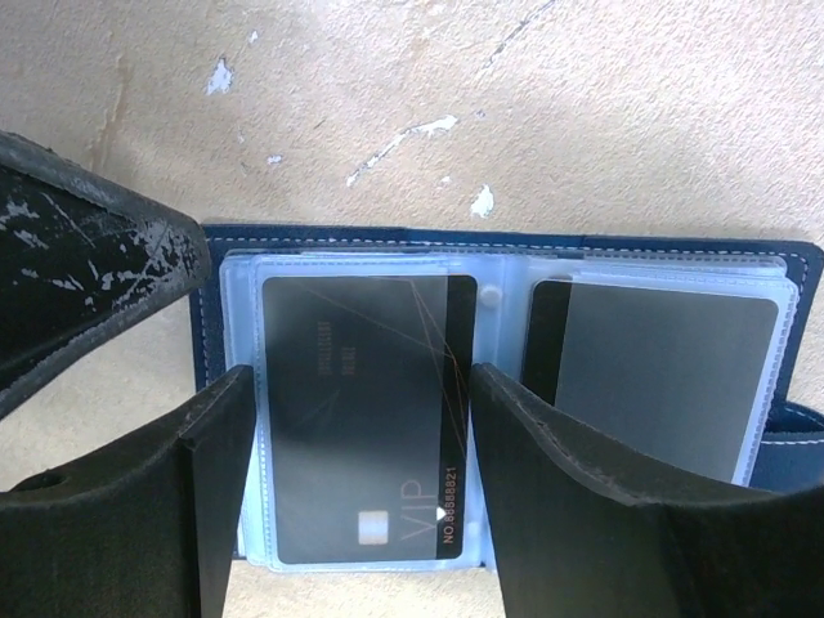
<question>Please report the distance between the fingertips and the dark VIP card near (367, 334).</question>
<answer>roughly 0.014 m</answer>
